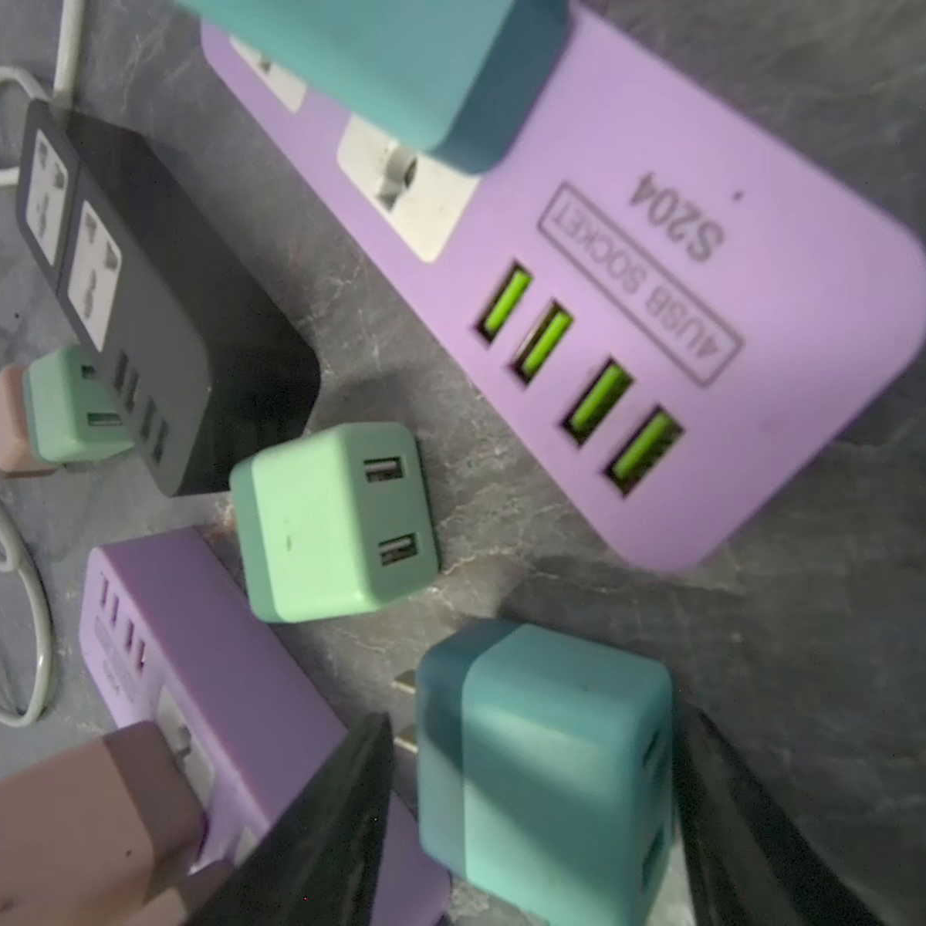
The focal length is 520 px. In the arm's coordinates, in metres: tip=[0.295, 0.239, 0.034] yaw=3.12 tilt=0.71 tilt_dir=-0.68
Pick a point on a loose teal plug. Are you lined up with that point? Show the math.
Loose teal plug: at (545, 762)
Where the gripper would land if lowered straight down: (524, 744)
Gap right in the image ≈ 0.007 m
Gap up in the image ≈ 0.001 m
Image right, in the arm's axes = (cos(yaw), sin(yaw)) = (cos(3.12), sin(3.12)) = (-1.000, 0.022)
Image up, in the arm's axes = (-sin(yaw), cos(yaw)) = (-0.022, -1.000)
Move = gap right × image right + gap up × image up = 0.007 × (-1.000, 0.022) + 0.001 × (-0.022, -1.000) = (-0.007, -0.001) m
Goal = tip + move = (0.295, 0.239) + (-0.007, -0.001) = (0.288, 0.238) m
Distance to move = √((-0.007)² + (-0.001)²) = 0.007 m
Lined up (within 0.02 m)? 0.007 < 0.02, so yes
